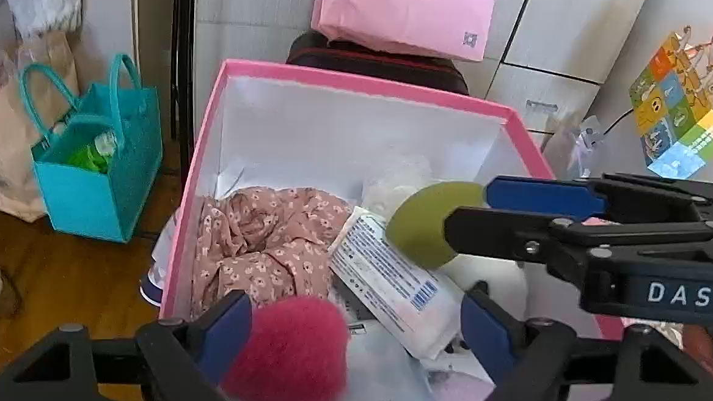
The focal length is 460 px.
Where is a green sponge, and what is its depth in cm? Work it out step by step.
Position in the image: (415, 230)
Opposite edges: (410, 259), (456, 181)
Size in pixels = √((456 − 410)² + (259 − 181)²) = 91 px
Real size ≈ 5.1 cm
Depth = focal length × real size ÷ size in pixels = 460 × 5.1 ÷ 91 = 25.8 cm
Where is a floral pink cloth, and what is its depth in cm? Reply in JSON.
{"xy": [263, 241], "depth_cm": 24.5}
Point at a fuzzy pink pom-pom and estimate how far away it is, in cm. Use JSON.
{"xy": [290, 368], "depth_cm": 18.9}
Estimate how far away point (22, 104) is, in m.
0.715
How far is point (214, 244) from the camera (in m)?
0.230
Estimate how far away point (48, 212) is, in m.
0.764
